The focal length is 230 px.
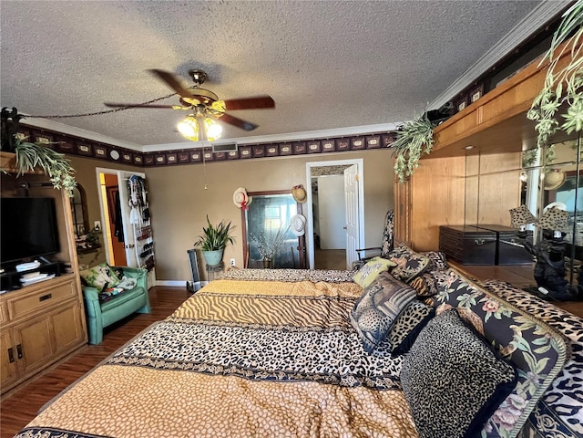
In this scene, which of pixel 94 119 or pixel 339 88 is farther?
pixel 94 119

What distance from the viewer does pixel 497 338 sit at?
2.89 feet

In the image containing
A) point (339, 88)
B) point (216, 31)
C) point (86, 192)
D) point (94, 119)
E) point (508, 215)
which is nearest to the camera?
point (216, 31)

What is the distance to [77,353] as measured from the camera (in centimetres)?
250

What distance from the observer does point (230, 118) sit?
7.78 ft

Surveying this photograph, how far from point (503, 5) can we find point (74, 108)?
3.59 m

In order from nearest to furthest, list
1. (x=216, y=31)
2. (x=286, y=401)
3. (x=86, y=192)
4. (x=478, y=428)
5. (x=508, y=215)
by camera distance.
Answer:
1. (x=478, y=428)
2. (x=286, y=401)
3. (x=216, y=31)
4. (x=508, y=215)
5. (x=86, y=192)

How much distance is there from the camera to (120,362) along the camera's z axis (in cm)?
131

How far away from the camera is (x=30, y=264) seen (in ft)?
7.47

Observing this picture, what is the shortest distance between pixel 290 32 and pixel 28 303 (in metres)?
3.13

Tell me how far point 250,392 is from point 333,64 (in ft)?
7.21

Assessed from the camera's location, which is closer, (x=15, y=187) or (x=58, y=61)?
(x=58, y=61)

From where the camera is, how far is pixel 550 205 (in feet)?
4.41

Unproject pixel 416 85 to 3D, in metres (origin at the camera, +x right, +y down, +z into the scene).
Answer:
(1.19, -1.27, 2.24)

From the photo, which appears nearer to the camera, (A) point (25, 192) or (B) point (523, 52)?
(B) point (523, 52)

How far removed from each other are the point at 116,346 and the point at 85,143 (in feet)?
8.89

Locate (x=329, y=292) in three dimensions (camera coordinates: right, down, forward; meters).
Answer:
(0.34, 0.66, 2.13)

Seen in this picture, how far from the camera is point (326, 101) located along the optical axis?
2.55 metres

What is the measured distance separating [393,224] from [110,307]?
12.1 feet

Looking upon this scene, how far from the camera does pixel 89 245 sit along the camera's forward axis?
10.9 feet

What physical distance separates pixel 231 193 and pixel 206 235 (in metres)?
0.88

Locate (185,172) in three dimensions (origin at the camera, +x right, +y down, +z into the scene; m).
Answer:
(-1.91, -0.84, 4.22)

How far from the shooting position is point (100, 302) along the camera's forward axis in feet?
9.00
